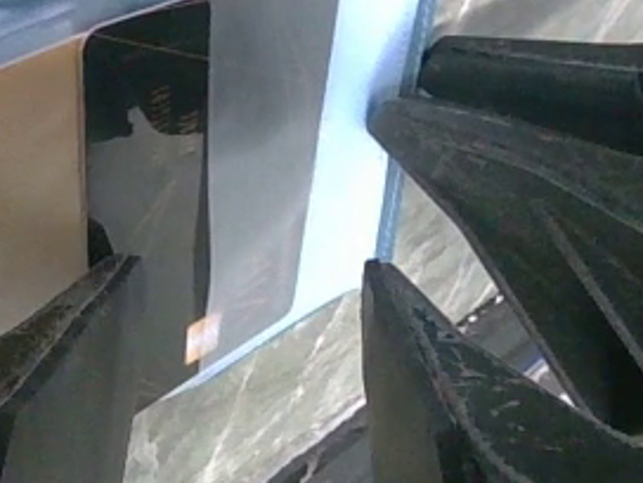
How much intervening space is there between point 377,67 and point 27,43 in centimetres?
8.0

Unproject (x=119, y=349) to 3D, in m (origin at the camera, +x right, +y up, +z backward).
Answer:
(-0.027, -0.014, -0.123)

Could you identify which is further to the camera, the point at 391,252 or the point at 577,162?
the point at 391,252

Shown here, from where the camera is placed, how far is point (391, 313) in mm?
116

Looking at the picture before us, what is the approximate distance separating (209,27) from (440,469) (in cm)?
9.3

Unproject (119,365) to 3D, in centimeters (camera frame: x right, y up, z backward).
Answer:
(-2.7, -1.6, -12.3)

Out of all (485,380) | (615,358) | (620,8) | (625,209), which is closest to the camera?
(485,380)

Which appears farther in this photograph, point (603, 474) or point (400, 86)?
point (400, 86)

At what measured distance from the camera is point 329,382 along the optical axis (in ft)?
0.860

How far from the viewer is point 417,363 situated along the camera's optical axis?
0.326ft

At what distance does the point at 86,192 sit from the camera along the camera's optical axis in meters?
0.144

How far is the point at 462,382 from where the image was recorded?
0.095 metres

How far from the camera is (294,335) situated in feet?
0.759

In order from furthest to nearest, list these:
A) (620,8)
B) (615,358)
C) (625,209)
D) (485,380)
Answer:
(620,8) → (615,358) → (625,209) → (485,380)

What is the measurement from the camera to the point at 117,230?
154mm

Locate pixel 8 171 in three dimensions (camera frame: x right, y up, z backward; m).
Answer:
(-0.045, 0.010, -0.130)

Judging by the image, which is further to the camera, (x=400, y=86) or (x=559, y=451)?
(x=400, y=86)

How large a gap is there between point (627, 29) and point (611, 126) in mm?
107

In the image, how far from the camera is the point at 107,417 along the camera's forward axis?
0.374 ft

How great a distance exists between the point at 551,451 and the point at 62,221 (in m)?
0.091

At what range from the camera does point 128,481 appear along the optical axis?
0.216 metres

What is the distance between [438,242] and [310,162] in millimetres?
83
